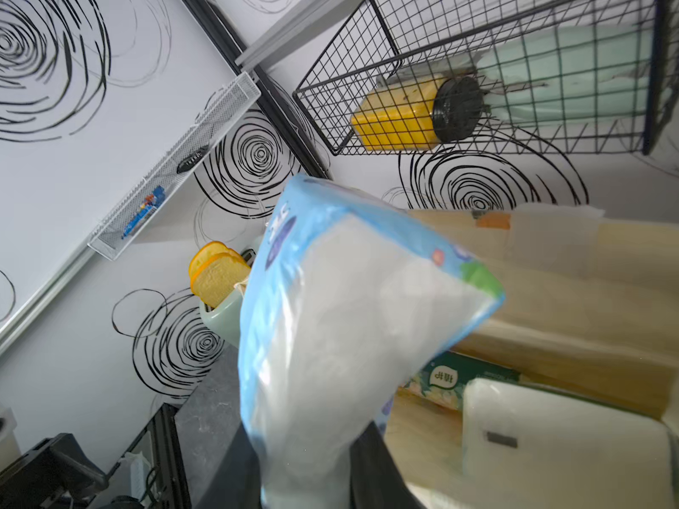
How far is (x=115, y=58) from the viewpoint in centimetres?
50.5

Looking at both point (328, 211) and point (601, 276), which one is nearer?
point (328, 211)

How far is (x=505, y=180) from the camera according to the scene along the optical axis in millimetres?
489

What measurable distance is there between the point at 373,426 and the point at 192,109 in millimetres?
721

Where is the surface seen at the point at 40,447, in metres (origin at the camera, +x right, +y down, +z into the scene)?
(-0.326, 0.196, 0.270)

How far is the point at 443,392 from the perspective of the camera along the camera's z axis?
1.109 feet

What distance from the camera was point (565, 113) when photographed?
182mm

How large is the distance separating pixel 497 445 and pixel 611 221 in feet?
0.435

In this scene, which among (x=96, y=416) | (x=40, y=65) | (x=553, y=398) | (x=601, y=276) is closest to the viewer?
(x=601, y=276)

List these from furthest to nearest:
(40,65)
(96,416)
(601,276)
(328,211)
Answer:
1. (96,416)
2. (40,65)
3. (601,276)
4. (328,211)

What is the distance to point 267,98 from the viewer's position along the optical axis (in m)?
0.693

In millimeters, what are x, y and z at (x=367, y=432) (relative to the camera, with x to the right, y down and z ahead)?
(7, 45, 79)

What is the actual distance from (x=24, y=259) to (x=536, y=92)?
0.796m

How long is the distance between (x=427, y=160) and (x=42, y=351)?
885 mm

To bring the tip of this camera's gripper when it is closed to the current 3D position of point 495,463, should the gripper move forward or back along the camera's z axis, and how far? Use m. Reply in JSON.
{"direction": "forward", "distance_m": 0.090}

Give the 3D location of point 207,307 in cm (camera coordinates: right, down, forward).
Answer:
(-28.7, 10.7, 58.3)

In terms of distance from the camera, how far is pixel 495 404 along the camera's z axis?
19.4 cm

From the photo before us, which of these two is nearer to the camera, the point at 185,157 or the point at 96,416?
the point at 185,157

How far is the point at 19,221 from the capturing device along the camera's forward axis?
1.532 feet

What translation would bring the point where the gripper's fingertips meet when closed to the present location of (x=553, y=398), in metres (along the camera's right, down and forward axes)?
(0.136, 0.029, 0.091)

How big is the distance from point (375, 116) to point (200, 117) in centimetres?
48.6

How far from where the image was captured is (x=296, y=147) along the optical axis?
77.5 centimetres

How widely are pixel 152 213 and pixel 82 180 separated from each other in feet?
0.516

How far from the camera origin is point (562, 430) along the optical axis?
0.591ft

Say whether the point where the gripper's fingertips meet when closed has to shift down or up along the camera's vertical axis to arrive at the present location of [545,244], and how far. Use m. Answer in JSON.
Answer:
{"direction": "up", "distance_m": 0.055}

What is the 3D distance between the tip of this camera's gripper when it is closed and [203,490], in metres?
0.616

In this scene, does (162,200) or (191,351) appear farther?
(191,351)
